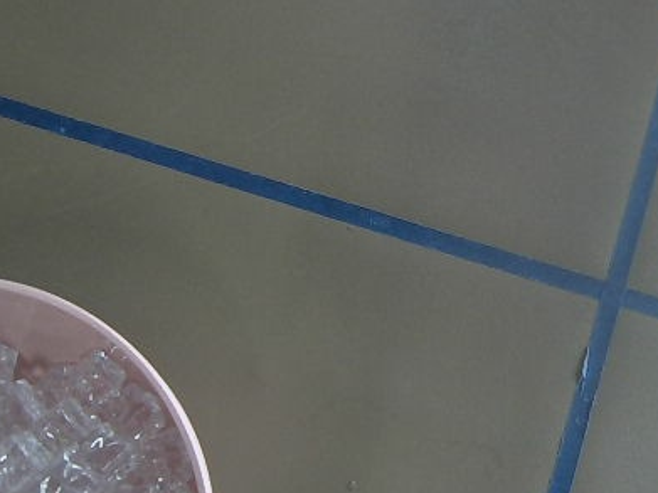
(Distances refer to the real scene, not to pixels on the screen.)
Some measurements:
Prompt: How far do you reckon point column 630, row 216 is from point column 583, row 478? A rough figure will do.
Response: 13 centimetres

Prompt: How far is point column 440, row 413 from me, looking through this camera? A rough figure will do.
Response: 37 centimetres

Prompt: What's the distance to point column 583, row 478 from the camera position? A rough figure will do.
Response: 36 centimetres

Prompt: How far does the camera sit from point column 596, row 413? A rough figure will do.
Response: 37 centimetres

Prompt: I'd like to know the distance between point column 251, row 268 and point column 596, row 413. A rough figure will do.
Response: 18 centimetres

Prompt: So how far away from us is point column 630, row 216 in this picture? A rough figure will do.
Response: 38 centimetres

